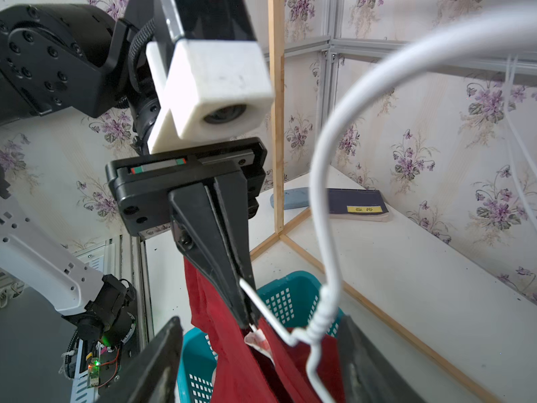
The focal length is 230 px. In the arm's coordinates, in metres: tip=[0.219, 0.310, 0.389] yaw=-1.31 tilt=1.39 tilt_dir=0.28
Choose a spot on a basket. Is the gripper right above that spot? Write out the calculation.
Basket: at (291, 294)
Spot straight below the gripper: below the image
Offset right in the image ≈ 0.033 m
Offset up in the image ≈ 0.199 m
Image right, in the arm's axes = (cos(yaw), sin(yaw)) = (cos(-1.31), sin(-1.31)) = (0.258, -0.966)
Image up, in the arm's axes = (-sin(yaw), cos(yaw)) = (0.966, 0.258)
Move = offset right · image right + offset up · image up = 0.033 · (0.258, -0.966) + 0.199 · (0.966, 0.258) = (0.201, 0.019) m
Goal = tip + move = (0.219, 0.310) + (0.201, 0.019) = (0.420, 0.329) m
Distance to move = √(0.201² + 0.019²) = 0.202 m
Lined up (within 0.02 m)? 0.202 ≥ 0.02, so no
